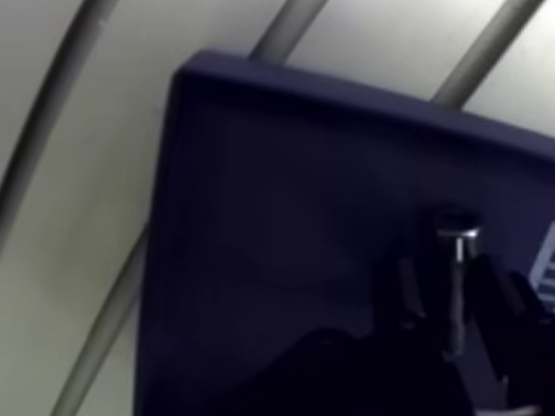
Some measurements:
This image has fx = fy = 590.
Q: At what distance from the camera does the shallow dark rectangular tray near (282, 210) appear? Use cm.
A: Approx. 17.1 cm
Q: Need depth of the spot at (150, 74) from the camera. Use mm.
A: Approx. 163 mm
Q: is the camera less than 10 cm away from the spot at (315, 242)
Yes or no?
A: No
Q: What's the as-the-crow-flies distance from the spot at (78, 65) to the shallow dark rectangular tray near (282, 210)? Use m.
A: Approx. 0.076 m
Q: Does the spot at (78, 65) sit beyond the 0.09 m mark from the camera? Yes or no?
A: Yes
